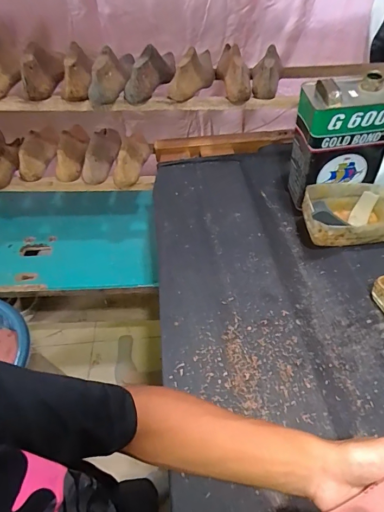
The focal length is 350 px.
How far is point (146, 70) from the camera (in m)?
0.723
